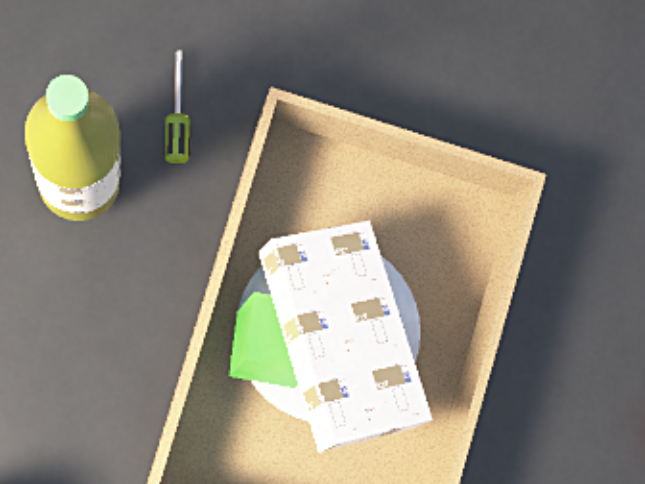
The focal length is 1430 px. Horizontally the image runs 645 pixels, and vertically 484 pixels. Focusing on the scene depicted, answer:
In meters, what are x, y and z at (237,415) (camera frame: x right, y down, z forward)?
(-0.078, 0.160, 1.305)

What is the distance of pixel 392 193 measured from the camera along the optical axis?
1359 mm

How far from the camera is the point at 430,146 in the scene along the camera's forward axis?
4.254 feet

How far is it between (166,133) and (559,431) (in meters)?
0.46

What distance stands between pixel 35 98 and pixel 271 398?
1.169ft

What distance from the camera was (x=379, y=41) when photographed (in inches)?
54.52

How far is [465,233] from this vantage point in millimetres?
1363

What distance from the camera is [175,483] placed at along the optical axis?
1287mm

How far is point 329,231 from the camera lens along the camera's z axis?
124.7 cm

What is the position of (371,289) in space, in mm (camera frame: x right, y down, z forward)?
(42, 41, 1244)

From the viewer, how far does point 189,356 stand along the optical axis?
1.24 meters

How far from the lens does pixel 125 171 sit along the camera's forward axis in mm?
1330

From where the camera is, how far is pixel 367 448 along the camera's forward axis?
1317 millimetres

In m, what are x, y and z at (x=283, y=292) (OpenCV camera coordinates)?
(-0.034, 0.044, 1.225)
